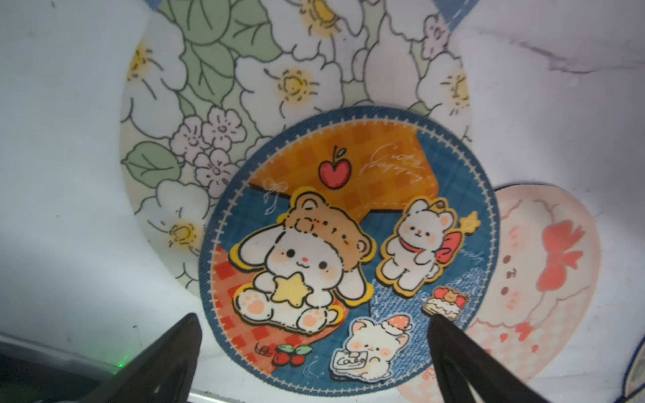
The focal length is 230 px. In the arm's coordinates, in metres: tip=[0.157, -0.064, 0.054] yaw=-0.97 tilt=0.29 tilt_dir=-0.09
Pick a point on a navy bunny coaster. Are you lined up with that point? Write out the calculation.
Navy bunny coaster: at (349, 251)
Going straight down, the gripper lands at: (308, 279)
Offset right in the picture: about 0.024 m
Offset up in the picture: about 0.014 m
Picture right, in the arm's axes = (cos(yaw), sin(yaw)) = (cos(-0.97), sin(-0.97)) = (0.565, -0.825)
Picture up, in the arm's axes = (-sin(yaw), cos(yaw)) = (0.825, 0.565)
Move = offset right * picture right + offset up * picture up = 0.024 * (0.565, -0.825) + 0.014 * (0.825, 0.565) = (0.025, -0.012) m
New position = tip + move = (0.157, -0.064) + (0.025, -0.012) = (0.182, -0.076) m
Length of the move = sqrt(0.025^2 + (-0.012)^2) = 0.028 m
Lined up (within 0.02 m)? 0.028 >= 0.02, so no
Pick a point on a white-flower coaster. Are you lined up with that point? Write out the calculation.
White-flower coaster: at (244, 86)
Going straight down, the gripper lands at: (308, 279)
Offset right in the picture: about -0.027 m
Offset up in the picture: about 0.092 m
Picture right, in the arm's axes = (cos(yaw), sin(yaw)) = (cos(-0.97), sin(-0.97)) = (0.565, -0.825)
Picture up, in the arm's axes = (-sin(yaw), cos(yaw)) = (0.825, 0.565)
Move = offset right * picture right + offset up * picture up = -0.027 * (0.565, -0.825) + 0.092 * (0.825, 0.565) = (0.061, 0.074) m
New position = tip + move = (0.157, -0.064) + (0.061, 0.074) = (0.218, 0.010) m
Length of the move = sqrt(0.061^2 + 0.074^2) = 0.096 m
Lined up (within 0.02 m)? 0.096 >= 0.02, so no
